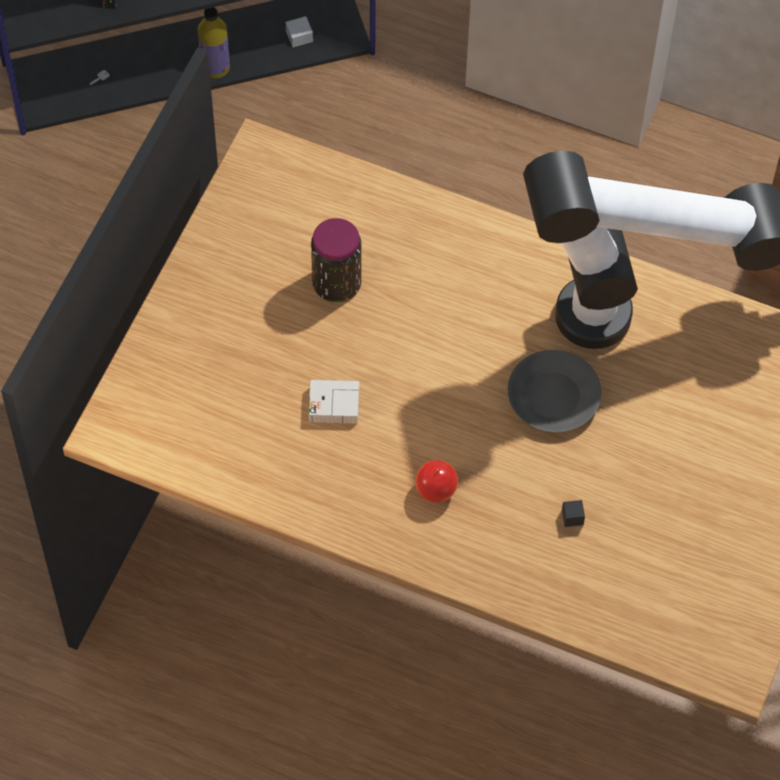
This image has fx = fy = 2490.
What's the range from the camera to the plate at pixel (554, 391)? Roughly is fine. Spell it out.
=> Four hundred twenty-two centimetres.
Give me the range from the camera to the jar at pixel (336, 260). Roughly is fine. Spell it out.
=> Four hundred nineteen centimetres.
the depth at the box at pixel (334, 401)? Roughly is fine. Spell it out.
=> Four hundred eighteen centimetres.
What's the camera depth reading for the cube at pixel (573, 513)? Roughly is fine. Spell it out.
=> Four hundred eight centimetres.
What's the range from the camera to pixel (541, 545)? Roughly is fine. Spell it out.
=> Four hundred nine centimetres.
